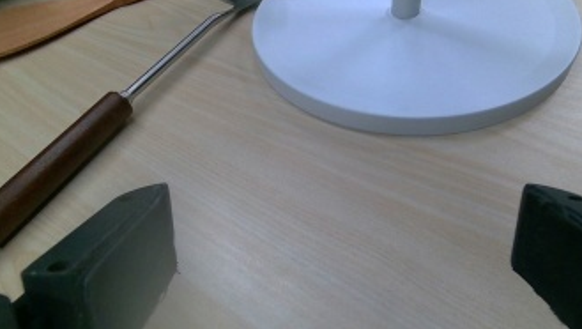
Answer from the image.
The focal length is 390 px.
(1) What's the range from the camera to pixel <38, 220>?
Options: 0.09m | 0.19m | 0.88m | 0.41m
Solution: 0.19m
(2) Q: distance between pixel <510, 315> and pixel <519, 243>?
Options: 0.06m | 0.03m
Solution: 0.06m
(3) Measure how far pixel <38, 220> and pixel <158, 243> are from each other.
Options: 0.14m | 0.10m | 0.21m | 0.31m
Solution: 0.14m
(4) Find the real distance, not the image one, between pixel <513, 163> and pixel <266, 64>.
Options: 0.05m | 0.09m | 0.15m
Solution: 0.15m
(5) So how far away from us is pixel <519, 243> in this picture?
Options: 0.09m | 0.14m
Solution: 0.09m
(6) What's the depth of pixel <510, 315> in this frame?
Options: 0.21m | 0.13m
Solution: 0.13m
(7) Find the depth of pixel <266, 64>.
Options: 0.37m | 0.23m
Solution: 0.23m
